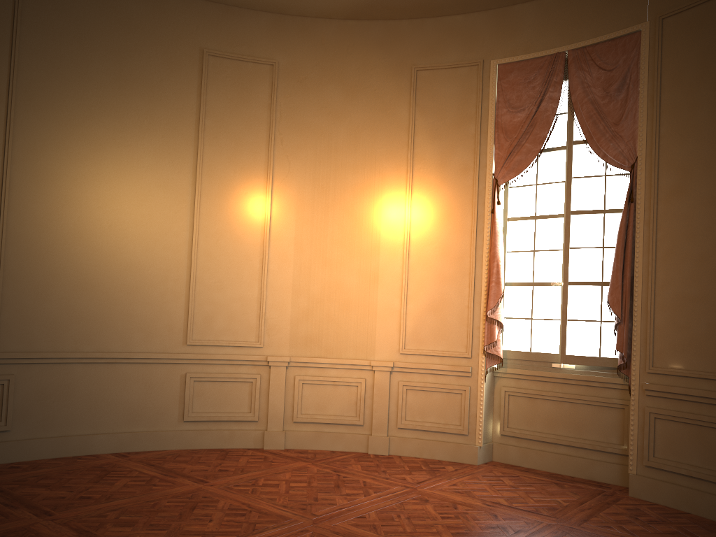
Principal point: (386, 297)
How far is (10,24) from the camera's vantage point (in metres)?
4.99

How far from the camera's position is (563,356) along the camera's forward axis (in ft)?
17.7

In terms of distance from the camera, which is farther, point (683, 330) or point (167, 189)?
point (167, 189)

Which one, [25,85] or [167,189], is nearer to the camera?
[25,85]

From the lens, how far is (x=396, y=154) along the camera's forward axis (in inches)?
239

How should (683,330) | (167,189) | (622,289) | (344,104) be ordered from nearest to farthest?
(683,330) → (622,289) → (167,189) → (344,104)

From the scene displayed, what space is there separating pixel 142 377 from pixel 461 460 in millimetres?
3012

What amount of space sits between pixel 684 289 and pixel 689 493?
4.85 feet

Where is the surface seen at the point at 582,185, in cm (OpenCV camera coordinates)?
(171, -97, 541)

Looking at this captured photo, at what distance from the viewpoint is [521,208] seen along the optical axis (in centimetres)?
586

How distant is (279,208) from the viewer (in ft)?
19.9

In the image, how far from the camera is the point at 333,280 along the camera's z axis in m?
6.09

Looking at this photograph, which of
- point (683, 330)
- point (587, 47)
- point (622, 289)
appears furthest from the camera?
point (587, 47)

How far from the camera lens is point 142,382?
18.5 ft

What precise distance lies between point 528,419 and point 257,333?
2.68 meters

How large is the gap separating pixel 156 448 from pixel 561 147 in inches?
181

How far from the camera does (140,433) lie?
5596 mm

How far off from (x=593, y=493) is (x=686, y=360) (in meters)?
1.25

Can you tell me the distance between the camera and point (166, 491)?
4.38 meters

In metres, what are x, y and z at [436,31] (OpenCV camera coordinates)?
(0.49, -2.60, 6.05)

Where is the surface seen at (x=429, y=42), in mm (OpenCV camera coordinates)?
(421, -2491, 6061)

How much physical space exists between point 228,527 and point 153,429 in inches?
91.0

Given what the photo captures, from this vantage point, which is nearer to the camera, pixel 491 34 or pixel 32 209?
pixel 32 209
